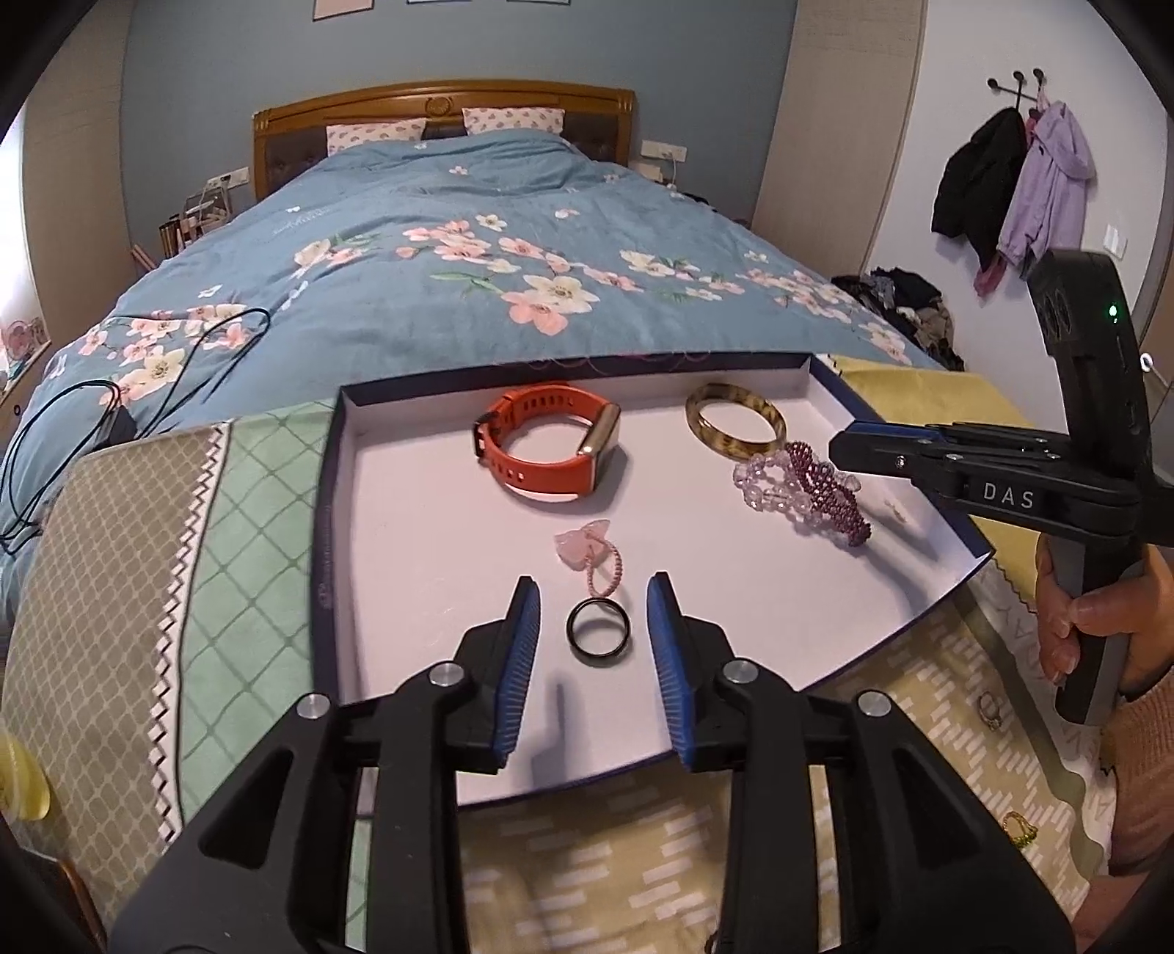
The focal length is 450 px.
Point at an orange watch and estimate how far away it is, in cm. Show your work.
Position in the image: (577, 475)
Endpoints: (473, 433), (616, 442)
Size in pixels = √((616 - 473)² + (442 - 433)²) = 143 px
True size ≈ 6.5 cm
Depth = focal length × true size / size in pixels = 450 × 6.5 / 143 = 20.5 cm
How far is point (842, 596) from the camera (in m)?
0.178
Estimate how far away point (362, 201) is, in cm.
74.9
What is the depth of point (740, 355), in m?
0.268
